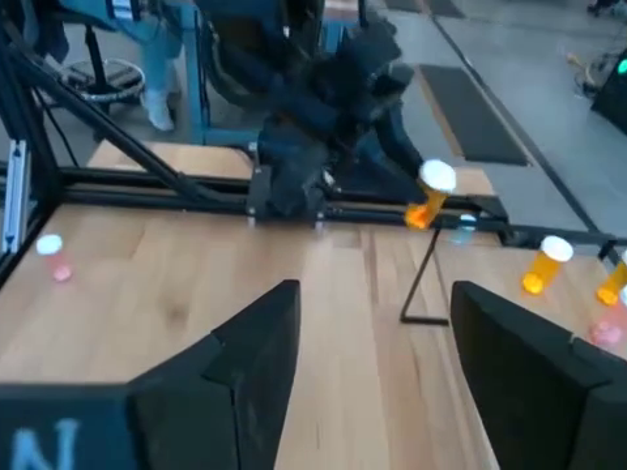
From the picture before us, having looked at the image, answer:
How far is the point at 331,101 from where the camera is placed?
33.0 centimetres

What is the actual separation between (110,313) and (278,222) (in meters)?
0.278

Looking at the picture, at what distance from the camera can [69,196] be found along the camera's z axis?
67.7 cm

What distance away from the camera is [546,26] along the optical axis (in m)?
4.932

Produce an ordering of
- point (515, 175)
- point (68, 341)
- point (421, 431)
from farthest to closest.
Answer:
point (515, 175), point (68, 341), point (421, 431)

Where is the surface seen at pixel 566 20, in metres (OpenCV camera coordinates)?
(3.178, -2.700, 5.063)

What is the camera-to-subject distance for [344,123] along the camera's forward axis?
1.097 ft

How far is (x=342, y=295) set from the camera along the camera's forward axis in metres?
0.590

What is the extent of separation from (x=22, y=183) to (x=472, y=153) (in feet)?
8.326

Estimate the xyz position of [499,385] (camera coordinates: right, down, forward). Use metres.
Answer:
(0.036, 0.029, 0.079)

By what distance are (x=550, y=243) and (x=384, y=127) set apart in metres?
0.198

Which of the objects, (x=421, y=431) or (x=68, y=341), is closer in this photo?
(x=421, y=431)

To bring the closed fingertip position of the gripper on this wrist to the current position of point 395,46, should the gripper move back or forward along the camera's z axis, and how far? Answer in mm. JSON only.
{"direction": "forward", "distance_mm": 205}

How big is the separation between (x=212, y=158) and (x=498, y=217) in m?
0.535

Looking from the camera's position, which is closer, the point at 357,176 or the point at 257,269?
the point at 357,176

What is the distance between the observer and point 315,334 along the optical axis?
0.539 meters

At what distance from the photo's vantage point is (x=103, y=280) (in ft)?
1.886

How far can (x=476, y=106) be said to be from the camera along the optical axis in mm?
3186

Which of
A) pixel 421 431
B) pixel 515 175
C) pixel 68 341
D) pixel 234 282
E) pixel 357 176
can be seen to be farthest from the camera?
pixel 515 175

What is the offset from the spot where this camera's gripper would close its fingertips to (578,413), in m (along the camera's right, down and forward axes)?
(0.021, 0.007, -0.052)

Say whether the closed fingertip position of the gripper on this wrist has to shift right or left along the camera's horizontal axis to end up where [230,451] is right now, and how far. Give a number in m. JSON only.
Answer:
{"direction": "left", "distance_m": 0.028}

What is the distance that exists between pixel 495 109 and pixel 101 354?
11.085ft

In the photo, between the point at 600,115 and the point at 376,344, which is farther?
the point at 600,115

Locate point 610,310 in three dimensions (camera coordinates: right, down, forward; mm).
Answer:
(274, 69, 372)

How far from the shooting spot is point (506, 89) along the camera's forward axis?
3.516 metres

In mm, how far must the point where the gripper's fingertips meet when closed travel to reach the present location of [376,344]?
448

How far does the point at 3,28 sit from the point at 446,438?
2.300ft
